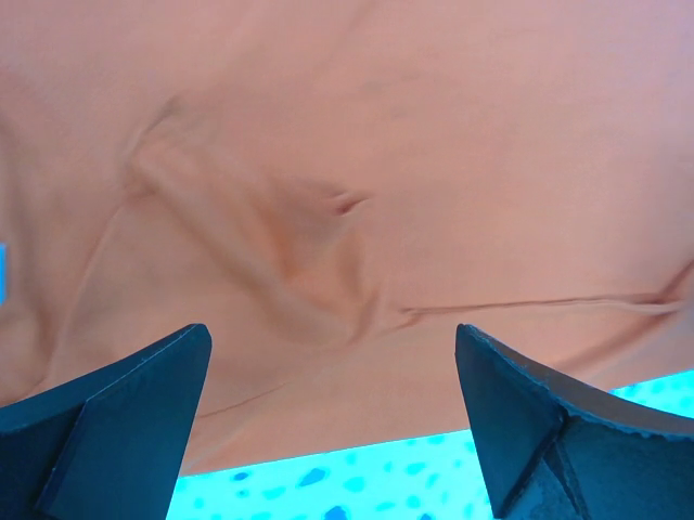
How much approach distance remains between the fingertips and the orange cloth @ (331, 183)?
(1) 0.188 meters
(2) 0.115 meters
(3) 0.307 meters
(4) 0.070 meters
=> (2) 0.115 meters
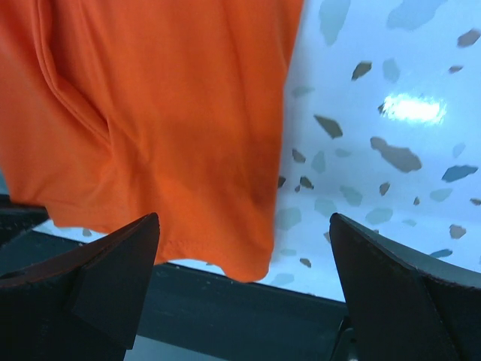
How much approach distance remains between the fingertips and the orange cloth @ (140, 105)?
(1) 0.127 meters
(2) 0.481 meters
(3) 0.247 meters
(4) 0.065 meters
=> (4) 0.065 meters
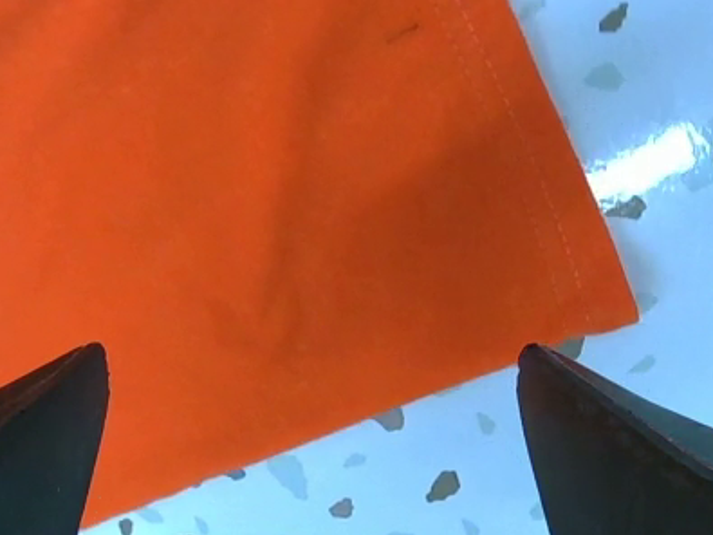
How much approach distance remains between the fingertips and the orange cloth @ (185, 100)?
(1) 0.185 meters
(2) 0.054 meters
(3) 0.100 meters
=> (3) 0.100 meters
